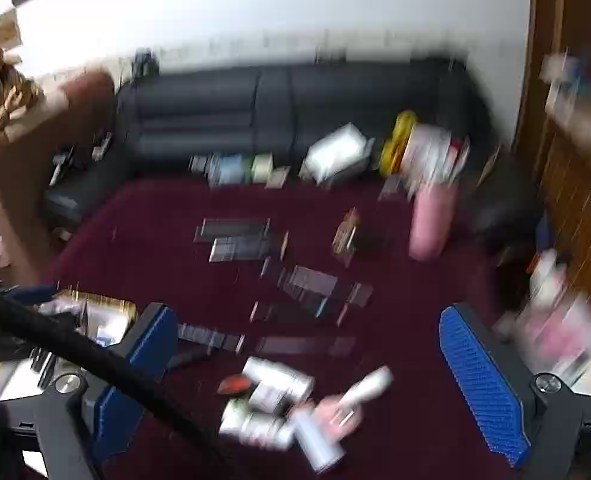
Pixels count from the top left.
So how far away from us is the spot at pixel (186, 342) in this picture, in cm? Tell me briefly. Measured from the camera, the spot at pixel (186, 342) is 53.6cm away.
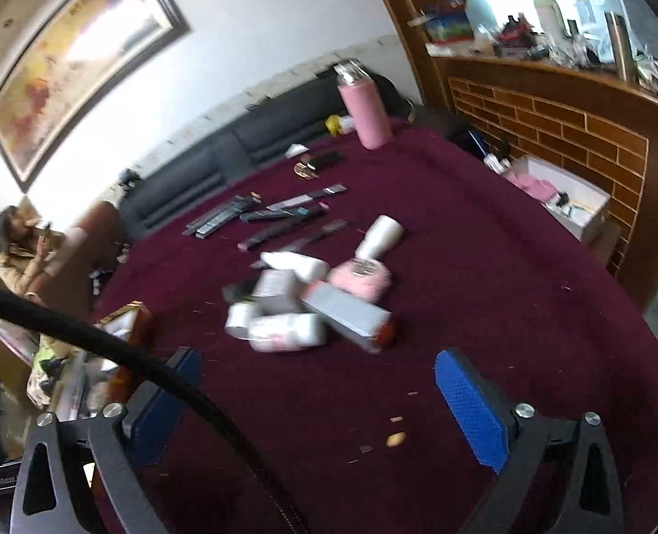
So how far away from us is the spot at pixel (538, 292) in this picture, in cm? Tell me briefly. Measured from the camera, the spot at pixel (538, 292) is 18.9cm away.
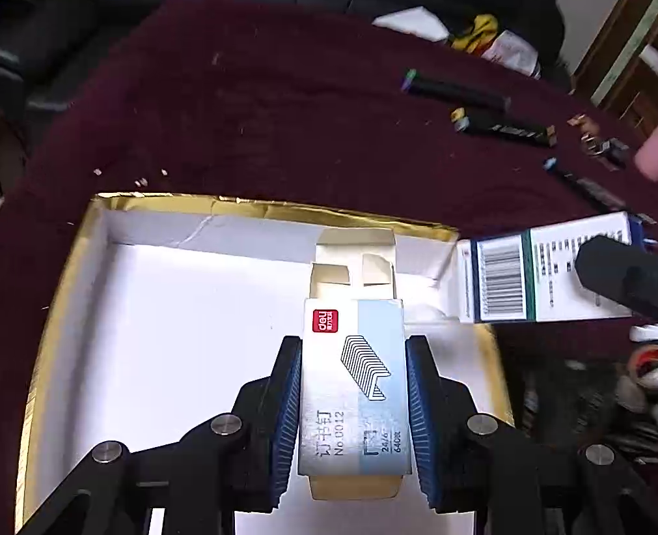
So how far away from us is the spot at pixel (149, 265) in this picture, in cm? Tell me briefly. Measured from the camera, the spot at pixel (149, 265) is 21.6cm away.
